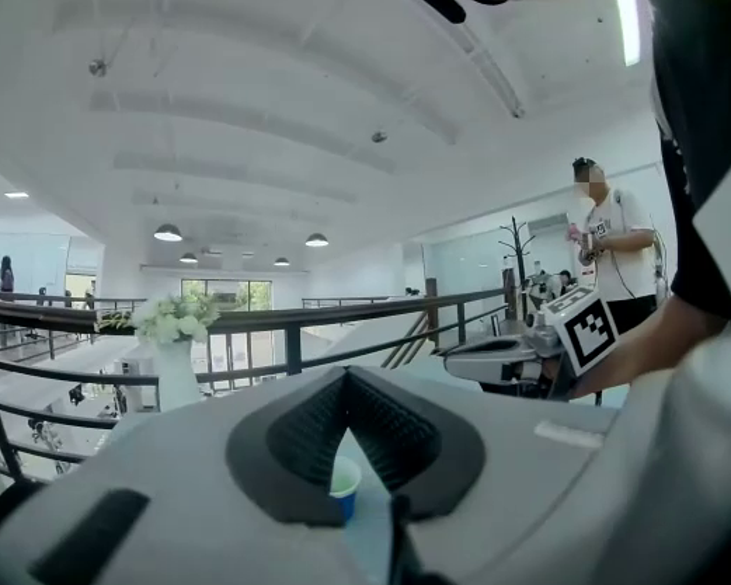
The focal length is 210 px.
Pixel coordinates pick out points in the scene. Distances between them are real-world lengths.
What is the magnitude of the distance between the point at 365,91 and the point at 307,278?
16.798 feet

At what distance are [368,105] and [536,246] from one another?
4.18m

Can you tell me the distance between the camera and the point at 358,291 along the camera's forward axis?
18.263ft

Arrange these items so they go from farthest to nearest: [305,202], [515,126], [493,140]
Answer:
[305,202]
[493,140]
[515,126]

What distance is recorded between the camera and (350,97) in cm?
221.4

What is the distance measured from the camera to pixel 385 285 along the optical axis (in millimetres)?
4886

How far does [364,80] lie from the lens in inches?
73.03

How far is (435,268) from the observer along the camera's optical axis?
5.56 metres

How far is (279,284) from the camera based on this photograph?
19.608 ft

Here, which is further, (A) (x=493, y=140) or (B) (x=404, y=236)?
(B) (x=404, y=236)

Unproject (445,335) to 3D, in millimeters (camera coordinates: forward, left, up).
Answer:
(4155, -1588, -878)

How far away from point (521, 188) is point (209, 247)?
728.4 cm

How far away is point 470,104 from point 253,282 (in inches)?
257.54

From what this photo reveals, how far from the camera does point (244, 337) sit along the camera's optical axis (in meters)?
6.95

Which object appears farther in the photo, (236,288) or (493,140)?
(236,288)

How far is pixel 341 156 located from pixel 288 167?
117.1cm

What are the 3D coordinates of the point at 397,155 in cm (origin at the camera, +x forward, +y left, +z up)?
(366.8, -68.8, 268.3)

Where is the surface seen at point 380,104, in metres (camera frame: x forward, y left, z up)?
(2.335, -0.282, 2.632)

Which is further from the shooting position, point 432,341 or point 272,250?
point 272,250

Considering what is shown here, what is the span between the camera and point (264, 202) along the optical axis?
4.69m

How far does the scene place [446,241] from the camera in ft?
17.23

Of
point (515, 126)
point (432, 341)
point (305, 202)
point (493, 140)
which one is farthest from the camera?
point (305, 202)

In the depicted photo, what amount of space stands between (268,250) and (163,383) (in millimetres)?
6319
